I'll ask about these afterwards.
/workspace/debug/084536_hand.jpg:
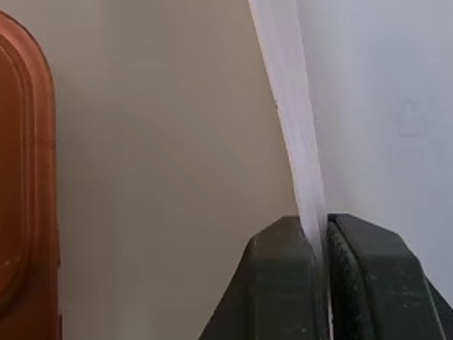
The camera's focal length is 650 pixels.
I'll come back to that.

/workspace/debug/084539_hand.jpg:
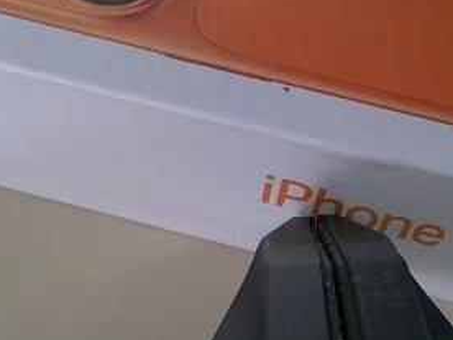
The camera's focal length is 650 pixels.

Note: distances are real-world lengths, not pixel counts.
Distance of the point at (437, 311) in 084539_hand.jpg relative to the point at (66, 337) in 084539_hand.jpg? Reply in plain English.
Around 0.064 metres.

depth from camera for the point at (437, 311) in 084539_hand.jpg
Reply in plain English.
Estimated at 0.071 metres.

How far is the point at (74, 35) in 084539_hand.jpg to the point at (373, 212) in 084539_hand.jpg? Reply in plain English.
Close to 0.051 metres.

